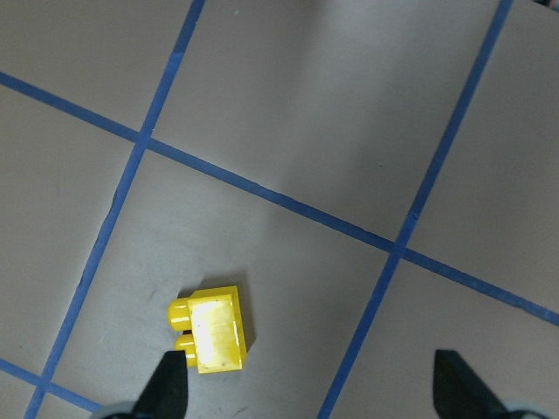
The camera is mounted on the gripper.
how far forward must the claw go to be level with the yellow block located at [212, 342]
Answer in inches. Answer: around 6.2 in
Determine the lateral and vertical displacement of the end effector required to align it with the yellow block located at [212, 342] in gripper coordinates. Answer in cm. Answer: left by 6.9 cm and down by 6.7 cm
